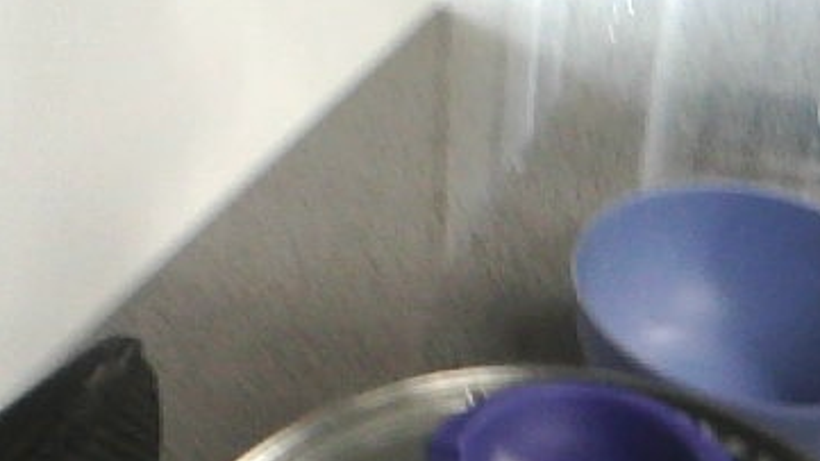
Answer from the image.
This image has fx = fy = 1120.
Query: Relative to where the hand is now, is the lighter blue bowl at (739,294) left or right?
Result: Right
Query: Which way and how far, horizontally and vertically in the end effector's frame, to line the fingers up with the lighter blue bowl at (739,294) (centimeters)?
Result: 9.9 centimeters right and 19.7 centimeters down
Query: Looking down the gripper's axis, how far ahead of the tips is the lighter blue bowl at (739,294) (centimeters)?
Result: 36.7 centimeters
